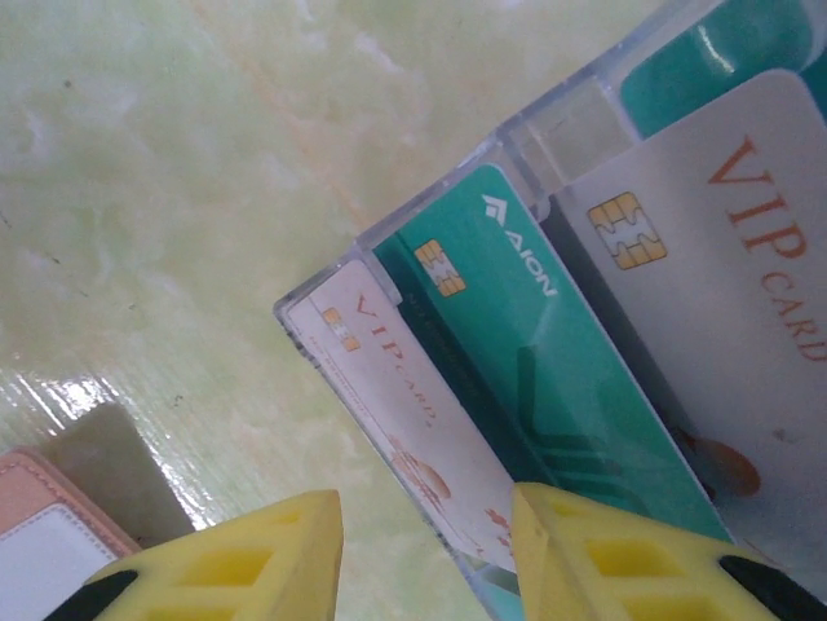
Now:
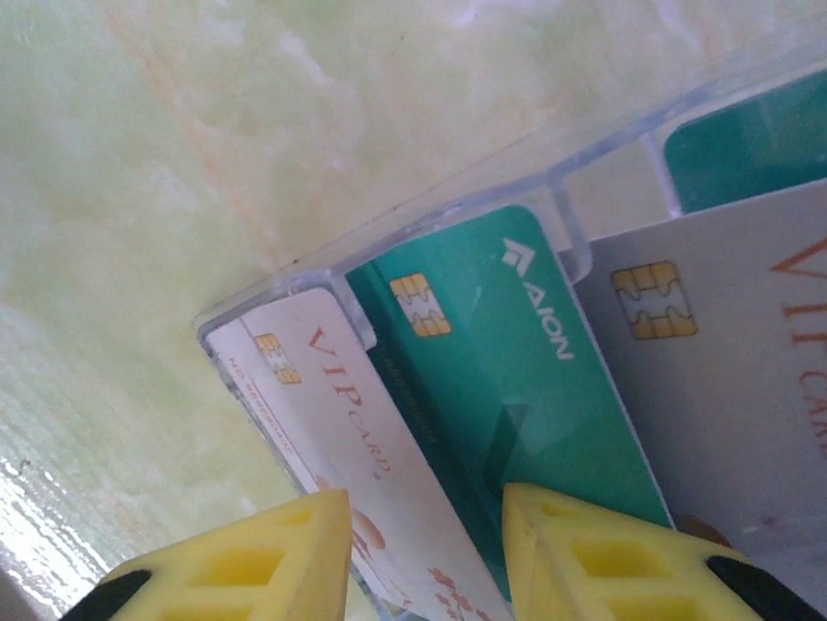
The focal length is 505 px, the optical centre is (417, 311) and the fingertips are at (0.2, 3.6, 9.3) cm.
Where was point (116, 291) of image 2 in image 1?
[239, 258]
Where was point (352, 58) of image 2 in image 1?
[417, 47]
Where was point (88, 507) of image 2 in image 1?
[224, 436]
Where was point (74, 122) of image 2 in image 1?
[205, 128]
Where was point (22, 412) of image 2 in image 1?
[175, 356]
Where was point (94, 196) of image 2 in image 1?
[221, 183]
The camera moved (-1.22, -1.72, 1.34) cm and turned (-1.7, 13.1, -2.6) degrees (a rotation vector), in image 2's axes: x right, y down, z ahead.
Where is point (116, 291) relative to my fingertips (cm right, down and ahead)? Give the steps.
In image 1: (239, 258)
Lens distortion: small
Corrected for the turn = (239, 258) rotated by (1.7, -13.1, 2.6) degrees = (97, 224)
Disparity in y = 224 - 291 = -67 px
Pixels from centre = 224 - 311 = -87 px
Depth = (focal length × move down - pixels from centre × move ahead) / disparity = (505 × (-1.72) - (-87) × 1.34) / (-67) = (-868.6 - (-116.58)) / (-67) = -752.02 / (-67) = 11.2 cm
Right of the camera = (x - centre x) × depth / focal length = (116 - 417) × 11.2 / 505 = -6.7 cm
Down from the camera = (y - centre y) × depth / focal length = (291 - 311) × 11.2 / 505 = -0.4 cm
From the fingertips = (right, down, depth) - fingertips = (-6.7, -0.4, 11.2) - (0.2, 3.6, 9.3) = (-6.9, -4.0, 1.9) cm
Between the fingers? no
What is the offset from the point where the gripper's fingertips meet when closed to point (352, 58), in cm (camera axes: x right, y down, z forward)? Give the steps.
In image 1: (417, 47)
Lens distortion: small
Corrected for the turn = (417, 47) rotated by (1.7, -13.1, 2.6) degrees = (312, 18)
Disparity in x = 312 - 352 = -40 px
Pixels from centre = 312 - 417 = -105 px
Depth = (focal length × move right - pixels from centre × move ahead) / disparity = (505 × (-1.22) - (-105) × 1.34) / (-40) = (-616.1 - (-140.7)) / (-40) = -475.4 / (-40) = 11.9 cm
Right of the camera = (x - centre x) × depth / focal length = (352 - 417) × 11.9 / 505 = -1.5 cm
Down from the camera = (y - centre y) × depth / focal length = (58 - 311) × 11.9 / 505 = -6.0 cm
From the fingertips = (right, down, depth) - fingertips = (-1.5, -6.0, 11.9) - (0.2, 3.6, 9.3) = (-1.7, -9.6, 2.6) cm
Between the fingers? no
